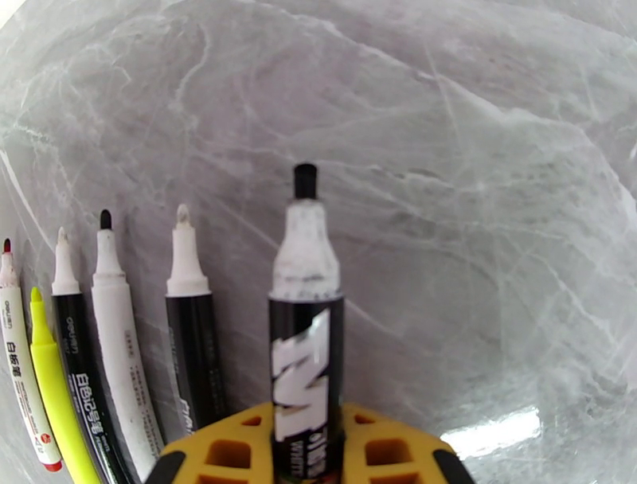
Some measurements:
Which image direction, right or left, takes a centred tool toward the yellow highlighter seen at (49, 373)?
Answer:
left
In this photo, which way should my eyes move to go from the yellow highlighter seen at (49, 373) to the black marker seen at (307, 341), left or right?
Answer:
right
Suppose you skip the yellow highlighter seen at (49, 373) except when it is nearer the camera than the black marker seen at (307, 341). Do you skip the yellow highlighter seen at (49, 373)?
Answer:
yes
If they were exactly equal in size, which would fill more of the frame: the yellow highlighter seen at (49, 373) or the black marker seen at (307, 341)?
Answer:
the black marker
